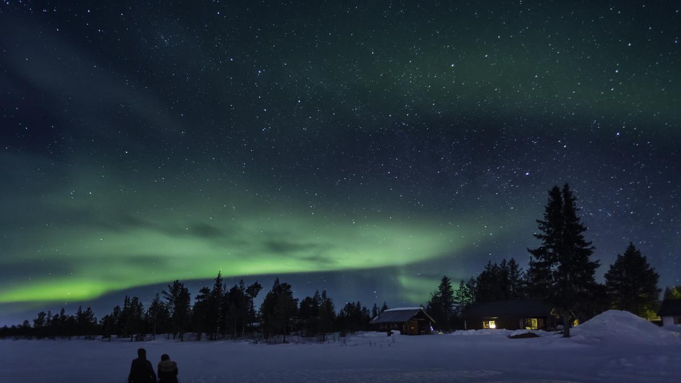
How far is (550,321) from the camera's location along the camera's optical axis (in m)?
59.4

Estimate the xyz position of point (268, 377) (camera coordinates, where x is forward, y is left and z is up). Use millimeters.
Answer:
(16297, 2977, -7659)

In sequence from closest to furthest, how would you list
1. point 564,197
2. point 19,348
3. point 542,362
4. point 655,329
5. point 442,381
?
point 442,381 → point 542,362 → point 655,329 → point 564,197 → point 19,348

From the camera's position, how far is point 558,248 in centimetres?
4122

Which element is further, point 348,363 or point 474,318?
point 474,318

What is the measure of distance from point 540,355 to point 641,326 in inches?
839

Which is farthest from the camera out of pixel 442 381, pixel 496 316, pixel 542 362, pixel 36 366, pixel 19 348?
pixel 496 316

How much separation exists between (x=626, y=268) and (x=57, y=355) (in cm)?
8858

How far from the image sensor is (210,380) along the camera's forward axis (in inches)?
620

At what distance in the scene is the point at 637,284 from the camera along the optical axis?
73125mm

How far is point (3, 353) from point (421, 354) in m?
43.1

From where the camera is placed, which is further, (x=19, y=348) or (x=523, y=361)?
(x=19, y=348)

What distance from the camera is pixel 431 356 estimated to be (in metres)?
24.4

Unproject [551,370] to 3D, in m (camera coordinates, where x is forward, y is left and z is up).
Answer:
(16.08, -8.56, -7.28)

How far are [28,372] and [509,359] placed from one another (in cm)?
2559

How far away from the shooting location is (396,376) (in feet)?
51.1

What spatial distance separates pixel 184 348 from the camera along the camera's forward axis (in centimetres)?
4603

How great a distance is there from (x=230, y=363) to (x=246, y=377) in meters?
7.19

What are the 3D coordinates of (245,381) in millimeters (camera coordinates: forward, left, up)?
(15492, 3718, -7414)

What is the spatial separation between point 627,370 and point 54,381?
23.8 metres

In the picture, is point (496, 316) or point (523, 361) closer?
point (523, 361)

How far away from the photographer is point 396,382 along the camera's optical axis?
46.5 feet

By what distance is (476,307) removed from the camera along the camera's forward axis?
73062 mm
